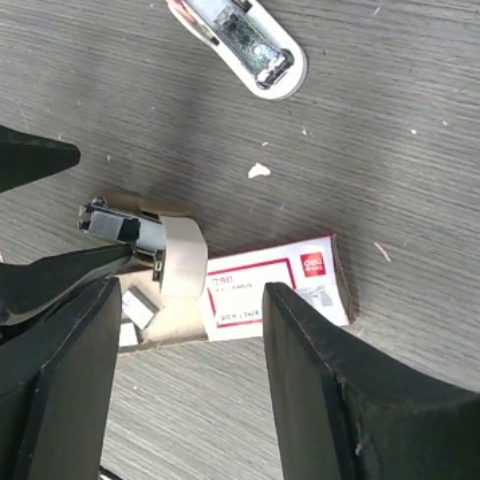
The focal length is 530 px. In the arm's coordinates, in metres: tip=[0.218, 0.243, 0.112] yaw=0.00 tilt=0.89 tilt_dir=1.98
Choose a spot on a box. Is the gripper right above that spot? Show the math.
Box: at (307, 264)
Going straight down, the gripper lands at: (284, 256)
Error right in the picture ≈ 0.011 m
Error up in the picture ≈ -0.003 m
Picture right, in the arm's axes = (cos(yaw), sin(yaw)) = (cos(0.00), sin(0.00)) = (1.000, 0.000)
Picture up, in the arm's axes = (-sin(yaw), cos(yaw)) = (0.000, 1.000)
Move = error right * picture right + error up * picture up = 0.011 * (1.000, 0.000) + (-0.003) * (0.000, 1.000) = (0.011, -0.003) m
New position = tip + move = (0.218, 0.243) + (0.011, -0.003) = (0.229, 0.240) m
Distance to move = sqrt(0.011^2 + (-0.003)^2) = 0.011 m
Lined up (within 0.02 m)? 0.011 < 0.02, so yes
